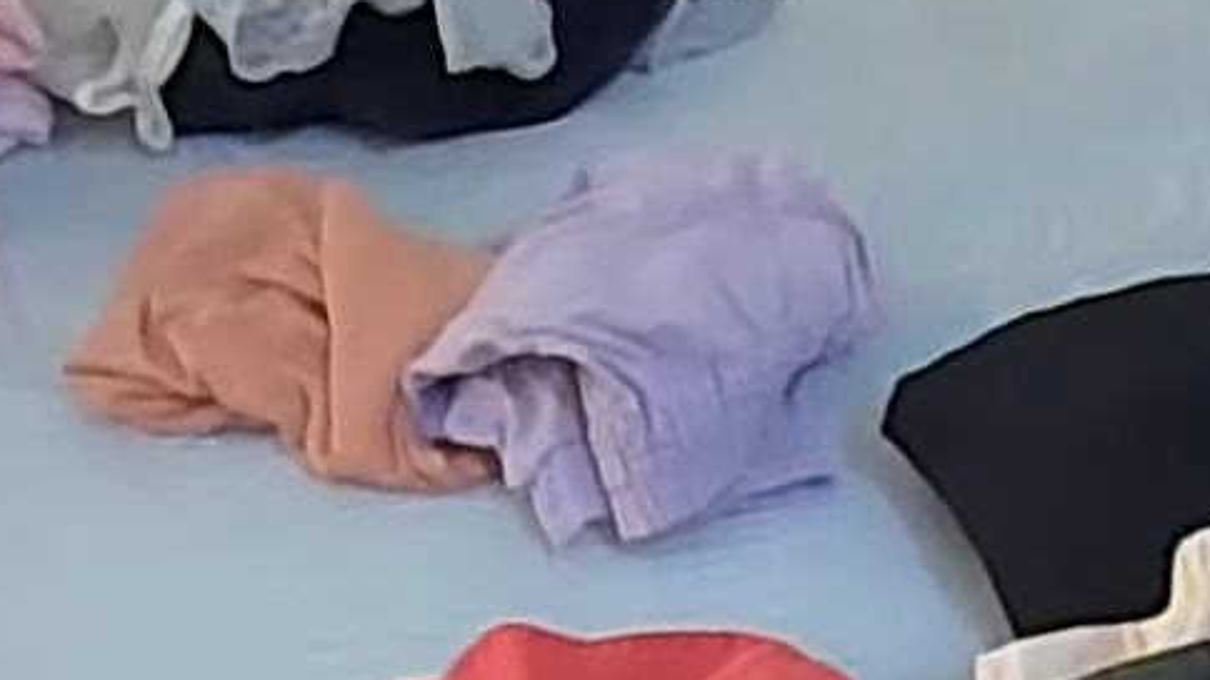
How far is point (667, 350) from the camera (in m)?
0.71
